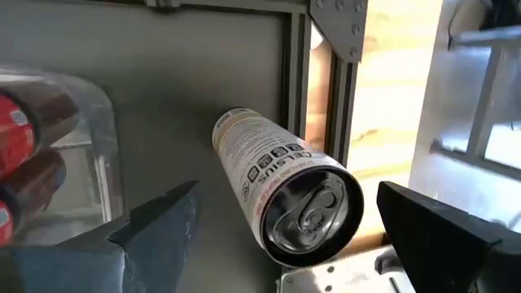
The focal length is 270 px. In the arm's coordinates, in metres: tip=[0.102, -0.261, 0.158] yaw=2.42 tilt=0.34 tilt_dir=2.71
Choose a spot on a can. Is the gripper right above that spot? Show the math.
Can: at (297, 191)
Spot straight below the gripper: (281, 184)
Error right in the image ≈ 0.009 m
Error up in the image ≈ -0.004 m
Image right, in the arm's axes = (cos(yaw), sin(yaw)) = (cos(2.42), sin(2.42)) = (-0.751, 0.661)
Image up, in the arm's axes = (-sin(yaw), cos(yaw)) = (-0.661, -0.751)
Move = error right × image right + error up × image up = 0.009 × (-0.751, 0.661) + (-0.004) × (-0.661, -0.751) = (-0.004, 0.009) m
Goal = tip + move = (0.102, -0.261) + (-0.004, 0.009) = (0.098, -0.252) m
Distance to move = √((-0.004)² + 0.009²) = 0.010 m
Lined up (within 0.02 m)? 0.010 < 0.02, so yes
